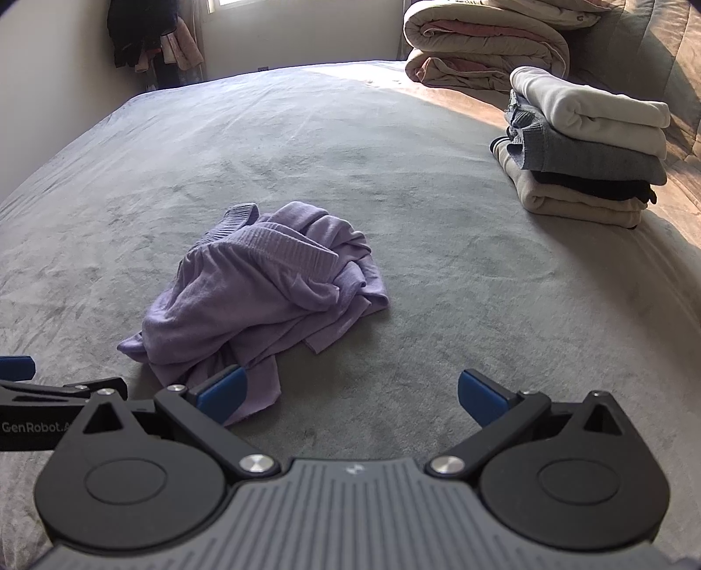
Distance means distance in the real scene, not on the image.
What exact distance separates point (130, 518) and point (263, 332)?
0.19m

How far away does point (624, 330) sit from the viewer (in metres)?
0.21

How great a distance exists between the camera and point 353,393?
199 mm

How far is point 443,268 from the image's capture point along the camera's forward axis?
0.897ft

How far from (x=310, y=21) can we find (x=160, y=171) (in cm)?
216.2

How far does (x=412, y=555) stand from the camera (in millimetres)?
35

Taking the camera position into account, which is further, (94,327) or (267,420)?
(94,327)

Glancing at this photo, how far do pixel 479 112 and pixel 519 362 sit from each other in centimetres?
60.9

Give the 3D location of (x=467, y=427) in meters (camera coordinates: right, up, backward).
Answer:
(0.069, -0.082, -0.175)

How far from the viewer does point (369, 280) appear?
0.26 metres

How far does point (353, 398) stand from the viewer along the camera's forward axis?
0.644 feet

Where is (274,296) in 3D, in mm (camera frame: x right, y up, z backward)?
(-53, -3, -216)

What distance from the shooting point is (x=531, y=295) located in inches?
9.67

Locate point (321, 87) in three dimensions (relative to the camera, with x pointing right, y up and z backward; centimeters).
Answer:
(-8.5, 57.5, -79.2)

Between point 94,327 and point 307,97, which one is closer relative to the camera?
point 94,327

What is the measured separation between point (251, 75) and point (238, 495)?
62.19 inches

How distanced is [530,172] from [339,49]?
2300 millimetres

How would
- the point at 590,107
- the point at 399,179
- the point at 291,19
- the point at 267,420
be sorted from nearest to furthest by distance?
1. the point at 267,420
2. the point at 590,107
3. the point at 399,179
4. the point at 291,19

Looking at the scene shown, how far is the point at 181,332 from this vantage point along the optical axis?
188 millimetres

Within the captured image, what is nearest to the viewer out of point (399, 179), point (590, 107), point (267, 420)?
point (267, 420)

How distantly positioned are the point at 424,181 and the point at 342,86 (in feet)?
2.03

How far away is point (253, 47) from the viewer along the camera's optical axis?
187.9 cm

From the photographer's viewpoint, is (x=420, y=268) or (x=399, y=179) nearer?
(x=420, y=268)
